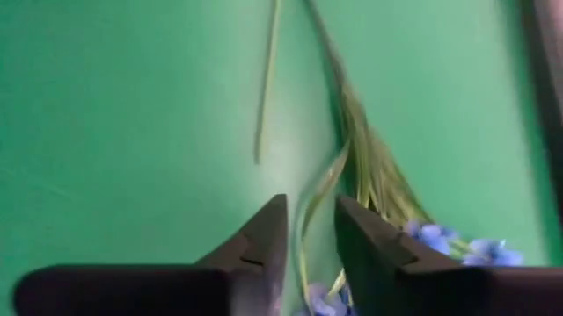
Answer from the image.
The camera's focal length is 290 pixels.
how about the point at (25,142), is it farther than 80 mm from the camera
Yes
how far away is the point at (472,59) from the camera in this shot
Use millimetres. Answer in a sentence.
The distance between the camera and the point at (472,59) comes out to 249 mm.
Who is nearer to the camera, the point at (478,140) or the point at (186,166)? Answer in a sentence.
Depth-wise, of the point at (478,140) and the point at (186,166), the nearer is the point at (186,166).
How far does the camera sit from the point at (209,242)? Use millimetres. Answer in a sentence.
The distance from the camera to the point at (209,242) is 188 mm.
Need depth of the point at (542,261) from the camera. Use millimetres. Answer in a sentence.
From the lens, the point at (542,261) is about 233 mm away.
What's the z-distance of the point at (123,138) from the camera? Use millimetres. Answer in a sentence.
The distance between the camera and the point at (123,138) comes out to 186 mm.
